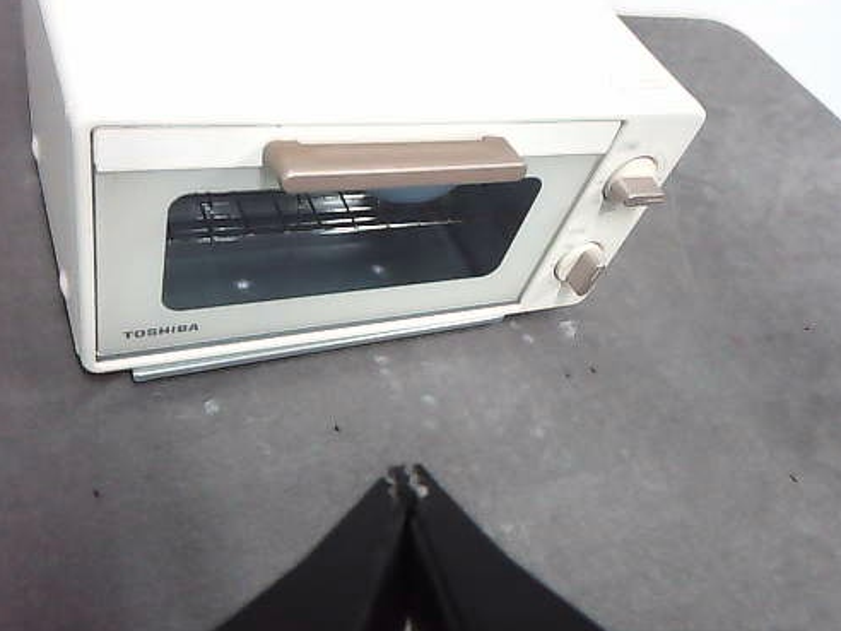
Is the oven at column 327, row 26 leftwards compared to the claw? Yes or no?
Yes
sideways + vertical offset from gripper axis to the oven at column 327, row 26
Go 1.7 inches to the left and 3.1 inches up.
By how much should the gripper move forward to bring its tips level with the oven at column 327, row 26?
13.1 inches in the pointing direction.
